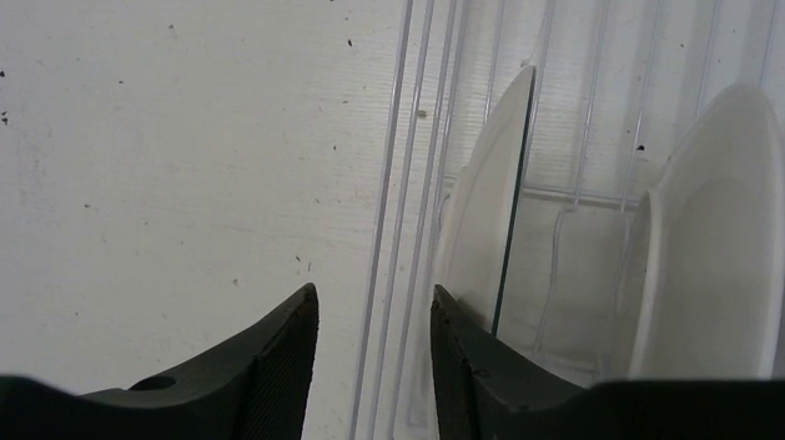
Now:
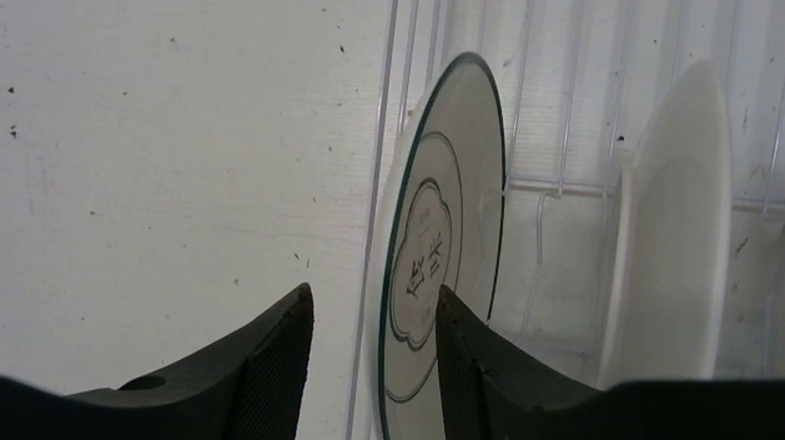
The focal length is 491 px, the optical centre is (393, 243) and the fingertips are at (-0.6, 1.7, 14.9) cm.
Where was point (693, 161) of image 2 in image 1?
[737, 183]
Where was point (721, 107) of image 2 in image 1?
[772, 129]
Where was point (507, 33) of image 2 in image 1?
[525, 31]
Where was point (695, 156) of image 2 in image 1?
[740, 178]
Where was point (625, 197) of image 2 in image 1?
[655, 219]
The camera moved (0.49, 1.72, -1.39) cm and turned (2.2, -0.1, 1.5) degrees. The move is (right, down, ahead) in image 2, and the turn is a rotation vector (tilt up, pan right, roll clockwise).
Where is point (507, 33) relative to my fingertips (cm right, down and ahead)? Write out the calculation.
Same point in image 1: (525, 31)
Lens distortion: small
Without the rotation = (525, 31) rotated by (-2.2, 0.1, -1.5) degrees = (519, 50)
Disparity in y = 50 - 33 = 17 px
Pixels from centre = 50 - 243 = -193 px
Depth = (focal length * move down - pixels from centre * move ahead) / disparity = (491 * 1.72 - (-193) * (-1.39)) / 17 = (844.52 - 268.27) / 17 = 576.25 / 17 = 33.9 cm
Right of the camera ≈ 7.9 cm
Down from the camera ≈ -14.7 cm
Offset = (right, down, depth) - fingertips = (7.9, -14.7, 33.9) - (-0.6, 1.7, 14.9) = (8.5, -16.4, 19.0) cm
Between the fingers? no
